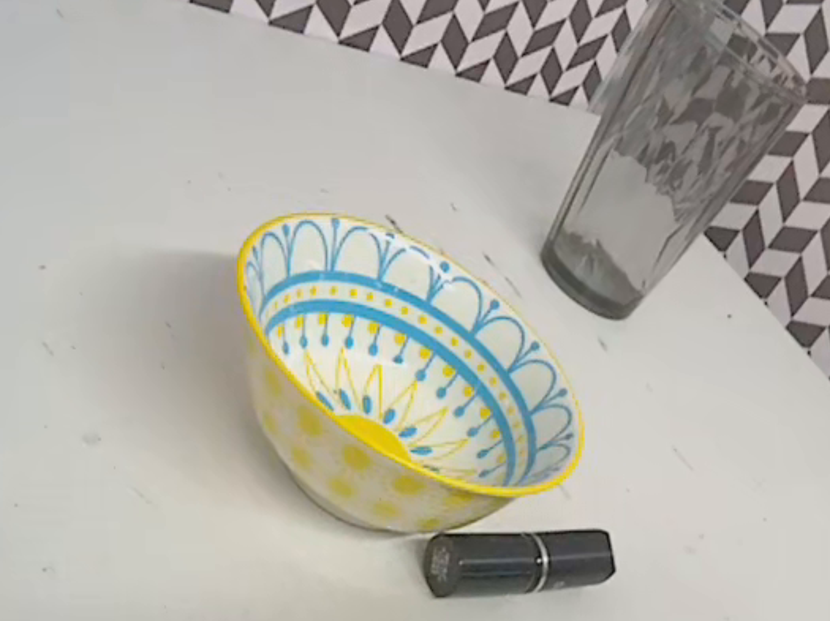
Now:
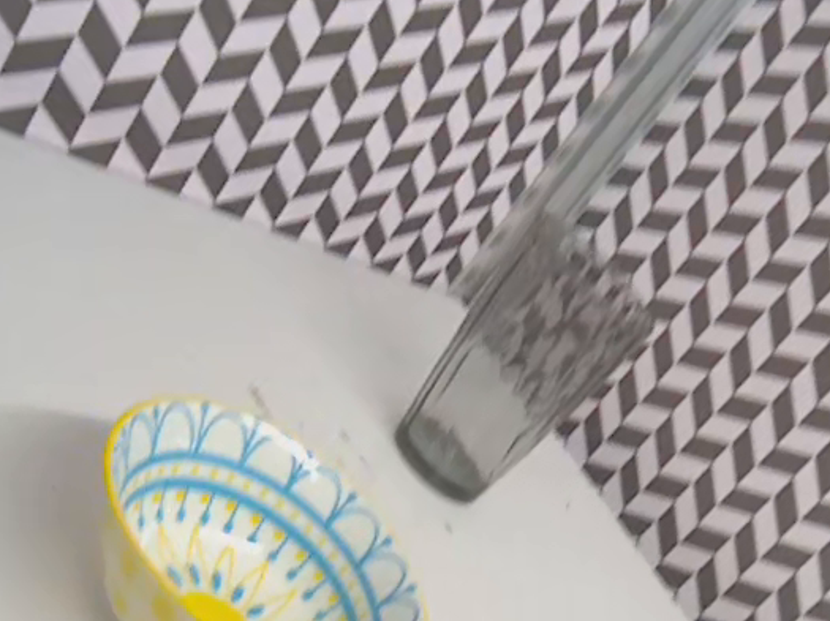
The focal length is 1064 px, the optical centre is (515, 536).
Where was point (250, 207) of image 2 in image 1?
[375, 39]
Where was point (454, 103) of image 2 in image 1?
out of view
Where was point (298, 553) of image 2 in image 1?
[445, 370]
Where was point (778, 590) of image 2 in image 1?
out of view
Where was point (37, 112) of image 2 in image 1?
out of view
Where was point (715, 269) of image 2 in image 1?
out of view
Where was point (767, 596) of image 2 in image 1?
out of view
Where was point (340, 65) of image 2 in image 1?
out of view
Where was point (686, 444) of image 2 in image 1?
out of view
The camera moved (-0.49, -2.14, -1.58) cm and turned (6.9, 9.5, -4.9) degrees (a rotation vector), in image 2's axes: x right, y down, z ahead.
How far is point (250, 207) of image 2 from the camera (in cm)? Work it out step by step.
In image 1: (375, 39)
Lens distortion: small, but non-square pixels can throw off triangulation
Depth by eye ~ 67.5 cm
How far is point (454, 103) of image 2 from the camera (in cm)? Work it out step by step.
In image 1: out of view, so can't triangulate
Depth by eye ~ 72.1 cm
